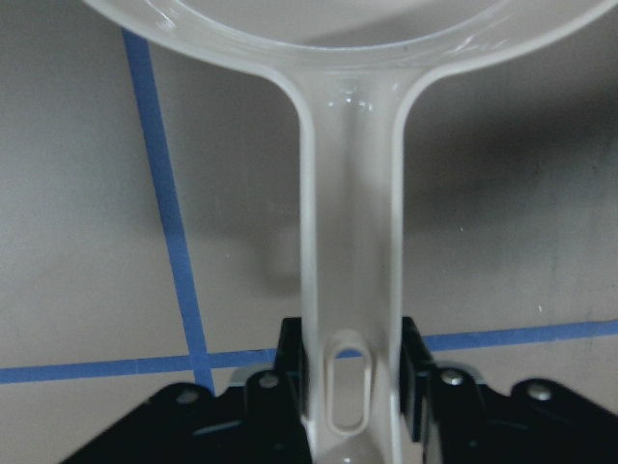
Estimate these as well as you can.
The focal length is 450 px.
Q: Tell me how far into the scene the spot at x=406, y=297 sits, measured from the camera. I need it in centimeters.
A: 23.2cm
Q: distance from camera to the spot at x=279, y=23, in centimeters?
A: 18.6cm
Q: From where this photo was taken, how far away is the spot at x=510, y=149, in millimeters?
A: 209mm
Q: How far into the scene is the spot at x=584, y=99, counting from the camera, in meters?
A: 0.202m
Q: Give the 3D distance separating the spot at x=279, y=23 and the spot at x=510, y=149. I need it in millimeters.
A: 117mm
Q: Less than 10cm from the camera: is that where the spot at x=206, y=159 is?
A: No
